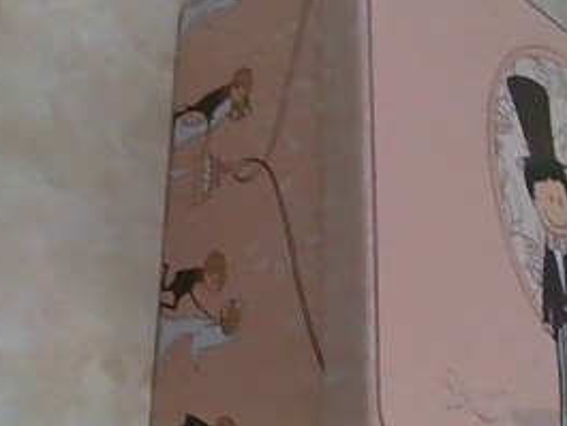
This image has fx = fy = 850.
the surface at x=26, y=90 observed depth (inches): 10
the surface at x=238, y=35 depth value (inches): 11
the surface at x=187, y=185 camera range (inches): 11
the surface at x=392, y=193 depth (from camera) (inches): 9
